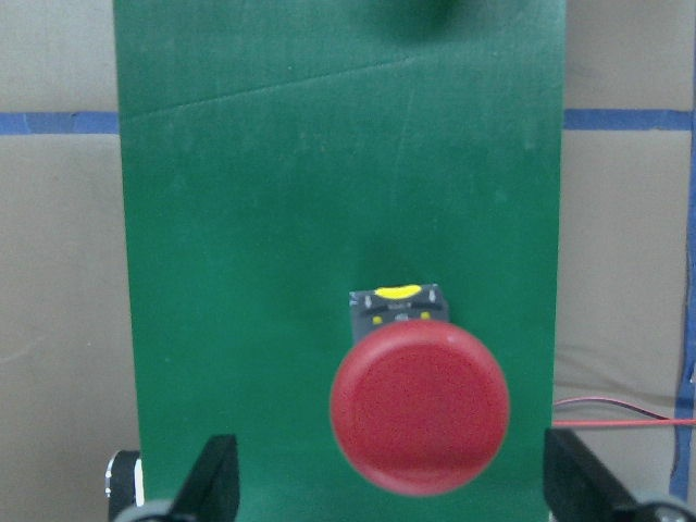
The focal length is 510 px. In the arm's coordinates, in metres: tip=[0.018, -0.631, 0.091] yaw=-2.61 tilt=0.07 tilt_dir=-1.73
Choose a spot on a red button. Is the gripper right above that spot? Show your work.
Red button: at (421, 402)
Where the gripper would land: (387, 443)
Gap right in the picture ≈ 0.009 m
Gap up in the picture ≈ 0.014 m
Picture right, in the arm's axes = (cos(yaw), sin(yaw)) = (cos(-2.61), sin(-2.61)) = (-0.862, -0.507)
Picture up, in the arm's axes = (-sin(yaw), cos(yaw)) = (0.507, -0.862)
Move = gap right * picture right + gap up * picture up = 0.009 * (-0.862, -0.507) + 0.014 * (0.507, -0.862) = (-0.001, -0.017) m
Target = tip + move = (0.018, -0.631) + (-0.001, -0.017) = (0.017, -0.648) m
Length of the move = sqrt((-0.001)^2 + (-0.017)^2) = 0.017 m
Lined up (within 0.02 m)? 0.017 < 0.02, so yes
